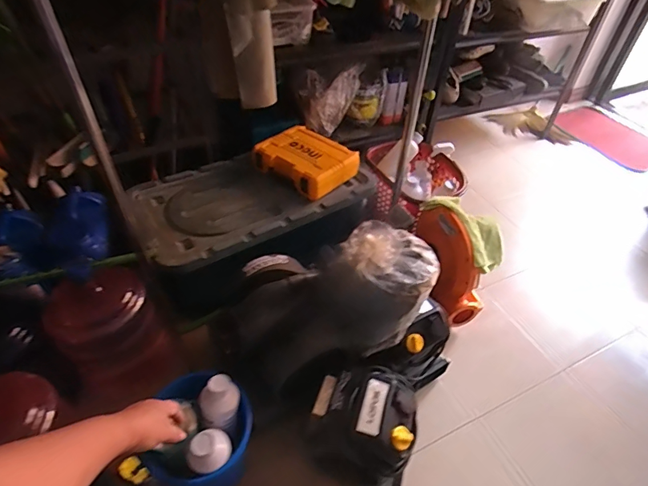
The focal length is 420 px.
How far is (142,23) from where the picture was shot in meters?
1.240

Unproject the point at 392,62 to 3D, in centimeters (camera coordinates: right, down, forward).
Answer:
(29.5, -78.1, 179.8)

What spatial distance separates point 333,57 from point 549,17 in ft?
3.497

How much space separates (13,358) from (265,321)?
66.1cm

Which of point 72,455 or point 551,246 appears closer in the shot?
point 72,455

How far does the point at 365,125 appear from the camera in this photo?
1978mm

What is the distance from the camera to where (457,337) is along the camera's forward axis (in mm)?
1542

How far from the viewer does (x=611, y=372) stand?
1.441m

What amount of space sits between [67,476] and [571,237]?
8.658 feet

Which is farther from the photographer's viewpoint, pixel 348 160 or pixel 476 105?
pixel 476 105

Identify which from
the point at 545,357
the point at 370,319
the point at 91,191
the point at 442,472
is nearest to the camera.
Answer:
the point at 370,319

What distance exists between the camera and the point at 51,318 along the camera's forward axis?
105.5 cm

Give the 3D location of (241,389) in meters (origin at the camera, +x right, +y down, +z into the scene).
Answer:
(-0.207, 0.367, 1.038)

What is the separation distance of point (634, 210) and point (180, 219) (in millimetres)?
2278

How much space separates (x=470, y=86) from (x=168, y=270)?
1.736 m

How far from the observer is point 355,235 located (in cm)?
108.7

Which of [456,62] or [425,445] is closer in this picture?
[425,445]

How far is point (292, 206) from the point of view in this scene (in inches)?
54.69

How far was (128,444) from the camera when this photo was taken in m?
0.472

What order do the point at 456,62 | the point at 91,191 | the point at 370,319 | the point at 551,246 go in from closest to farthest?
the point at 370,319 → the point at 91,191 → the point at 456,62 → the point at 551,246

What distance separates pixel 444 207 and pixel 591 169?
5.032 ft

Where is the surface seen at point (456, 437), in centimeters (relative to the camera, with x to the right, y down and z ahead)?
(40.2, 59.3, 126.5)

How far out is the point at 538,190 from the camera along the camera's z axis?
2.568m
